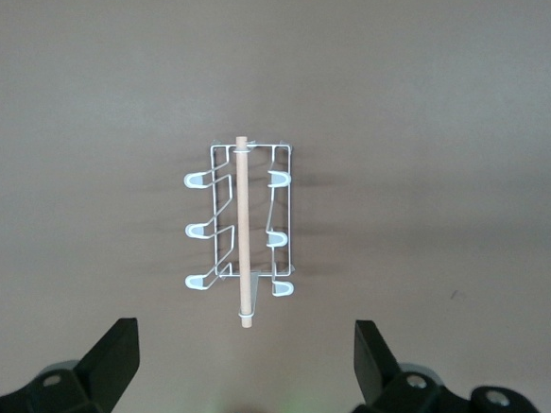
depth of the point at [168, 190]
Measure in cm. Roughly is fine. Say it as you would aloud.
sixty-three centimetres

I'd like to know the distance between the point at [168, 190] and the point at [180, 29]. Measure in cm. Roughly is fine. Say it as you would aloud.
twenty-six centimetres

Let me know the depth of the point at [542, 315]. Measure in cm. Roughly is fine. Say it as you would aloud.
sixty-seven centimetres

